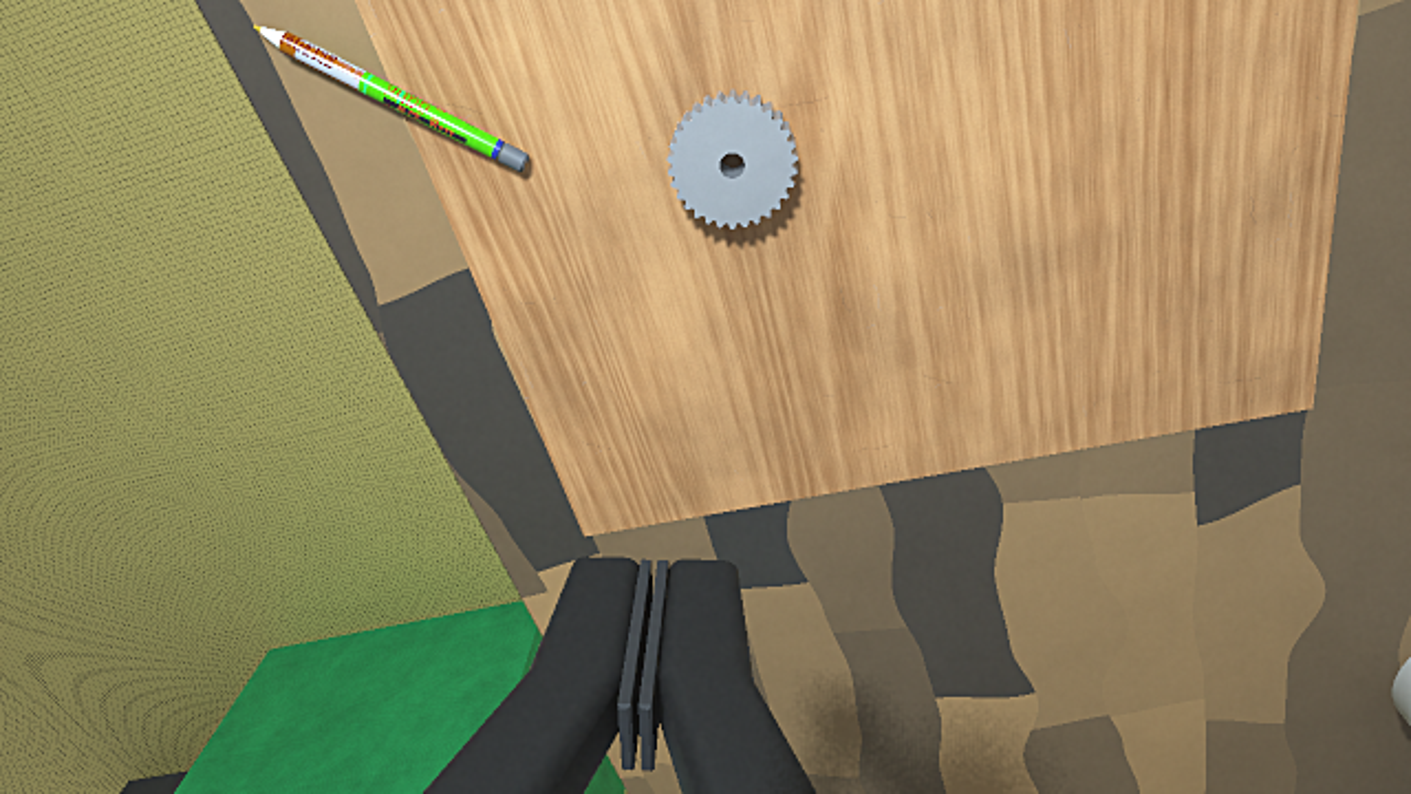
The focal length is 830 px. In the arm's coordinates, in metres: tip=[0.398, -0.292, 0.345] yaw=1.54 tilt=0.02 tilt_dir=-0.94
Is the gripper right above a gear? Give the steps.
Gear: pixel (733, 184)
Spot straight below the gripper: (721, 154)
Offset right in the picture ≈ 0.005 m
Offset up in the picture ≈ -0.008 m
Picture right, in the arm's axes = (cos(yaw), sin(yaw)) = (cos(1.54), sin(1.54)) = (0.031, 1.000)
Picture up, in the arm's axes = (-sin(yaw), cos(yaw)) = (-1.000, 0.031)
Move = offset right × picture right + offset up × picture up = 0.005 × (0.031, 1.000) + (-0.008) × (-1.000, 0.031) = (0.008, 0.005) m
New position = tip + move = (0.398, -0.292) + (0.008, 0.005) = (0.406, -0.287) m
Length of the move = √(0.008² + 0.005²) = 0.009 m
Lined up (within 0.02 m)? 0.009 < 0.02, so yes
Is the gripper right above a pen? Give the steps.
Pen: pixel (395, 98)
Spot straight below the gripper: (721, 154)
Offset right in the picture ≈ -0.126 m
Offset up in the picture ≈ 0.020 m
Picture right, in the arm's axes = (cos(yaw), sin(yaw)) = (cos(1.54), sin(1.54)) = (0.031, 1.000)
Picture up, in the arm's axes = (-sin(yaw), cos(yaw)) = (-1.000, 0.031)
Move = offset right × picture right + offset up × picture up = -0.126 × (0.031, 1.000) + 0.020 × (-1.000, 0.031) = (-0.024, -0.125) m
New position = tip + move = (0.398, -0.292) + (-0.024, -0.125) = (0.374, -0.417) m
Length of the move = √((-0.024)² + (-0.125)²) = 0.127 m
Lined up (within 0.02 m)? 0.127 ≥ 0.02, so no
